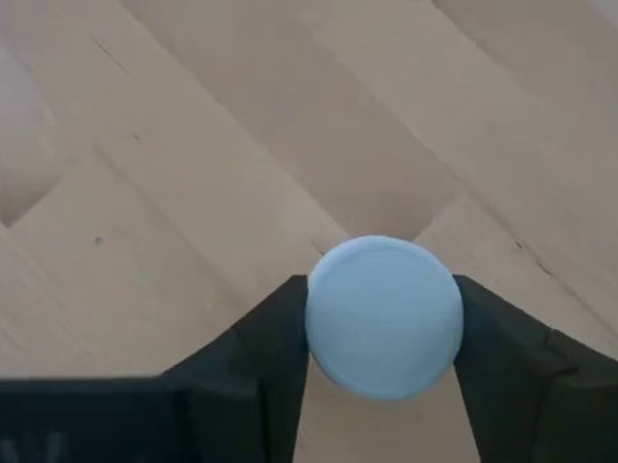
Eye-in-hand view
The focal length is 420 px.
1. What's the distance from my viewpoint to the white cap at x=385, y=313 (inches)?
It's about 3.5 inches away.
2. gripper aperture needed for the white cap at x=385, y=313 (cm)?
Just about 3.4 centimetres.
